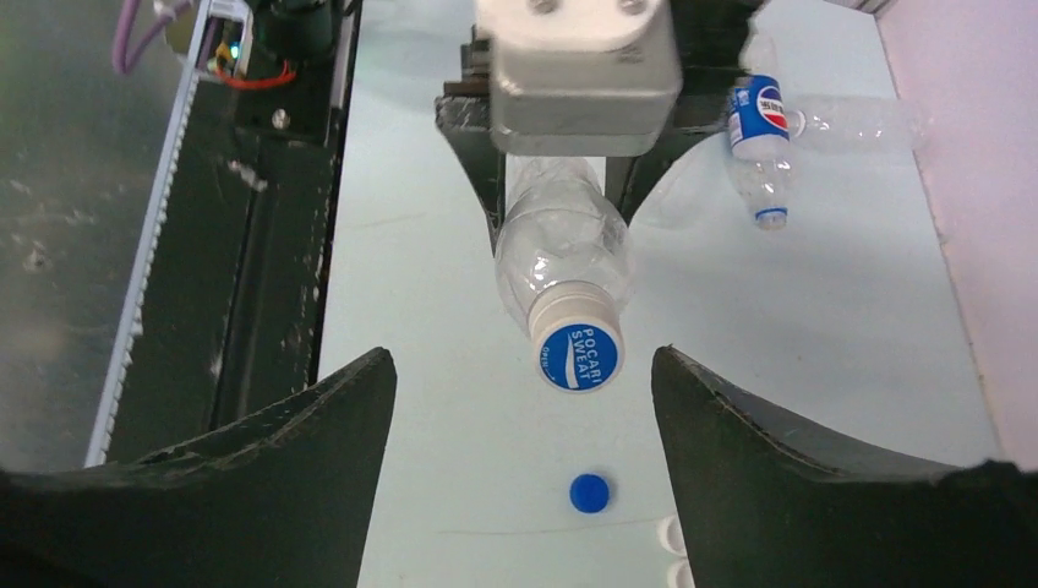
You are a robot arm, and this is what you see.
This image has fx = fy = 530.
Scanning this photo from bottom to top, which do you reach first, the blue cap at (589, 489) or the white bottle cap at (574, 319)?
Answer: The blue cap.
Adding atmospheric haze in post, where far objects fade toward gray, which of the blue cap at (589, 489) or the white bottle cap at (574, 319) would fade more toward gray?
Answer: The blue cap.
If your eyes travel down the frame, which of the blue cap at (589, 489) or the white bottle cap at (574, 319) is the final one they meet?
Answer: The blue cap.
